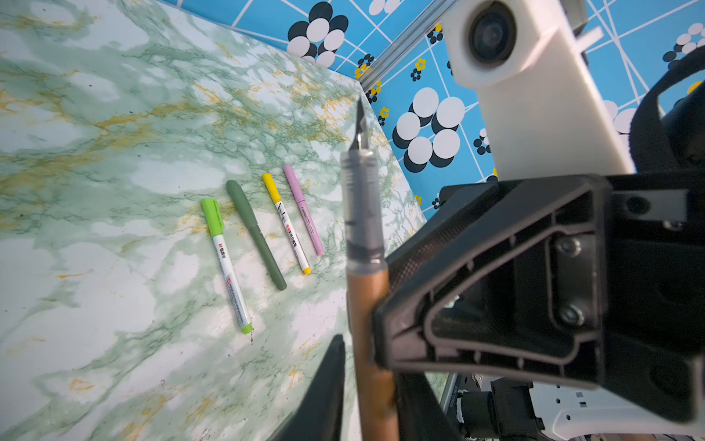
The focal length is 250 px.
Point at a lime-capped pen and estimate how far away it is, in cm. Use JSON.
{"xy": [211, 208], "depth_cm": 26.7}
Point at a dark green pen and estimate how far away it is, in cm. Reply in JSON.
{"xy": [233, 187], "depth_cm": 29.5}
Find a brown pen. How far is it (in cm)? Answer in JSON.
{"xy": [368, 250], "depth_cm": 6.4}
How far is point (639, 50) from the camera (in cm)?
50.2
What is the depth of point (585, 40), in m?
0.090
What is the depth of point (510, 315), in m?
0.094
